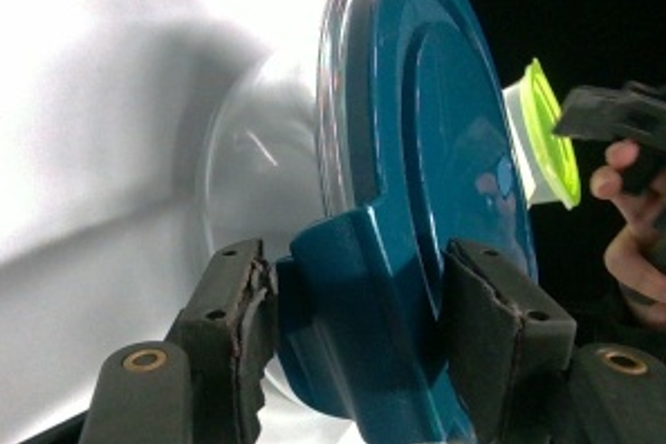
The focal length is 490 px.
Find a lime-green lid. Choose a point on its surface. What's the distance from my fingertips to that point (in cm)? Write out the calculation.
Where the fingertips would meet: at (351, 297), depth: about 11.4 cm
Lime-green lid: at (532, 84), depth: about 33.0 cm
Ahead = object depth - fingertip depth = 33.0 - 11.4 = 21.6 cm
Right of the fingertips: about 14.2 cm
Down from the fingertips: about -13.1 cm
Distance = sqrt(ahead^2 + right^2 + down^2) = sqrt(21.6^2 + 14.2^2 + (-13.1)^2) = 29.0 cm
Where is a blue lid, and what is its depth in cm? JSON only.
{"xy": [386, 281], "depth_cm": 9.2}
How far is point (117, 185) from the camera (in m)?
0.135
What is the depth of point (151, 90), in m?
0.151
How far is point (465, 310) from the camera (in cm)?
8.8
